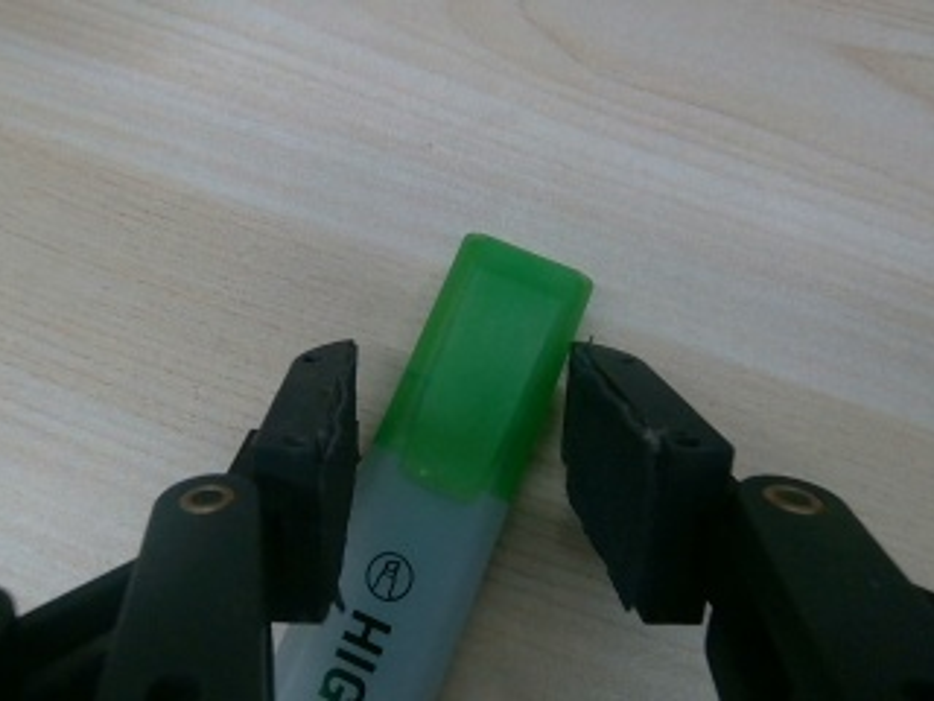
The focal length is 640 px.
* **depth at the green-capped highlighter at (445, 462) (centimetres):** 10
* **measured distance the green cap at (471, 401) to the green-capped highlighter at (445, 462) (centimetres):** 1
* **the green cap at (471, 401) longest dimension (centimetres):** 4
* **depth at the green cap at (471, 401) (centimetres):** 10
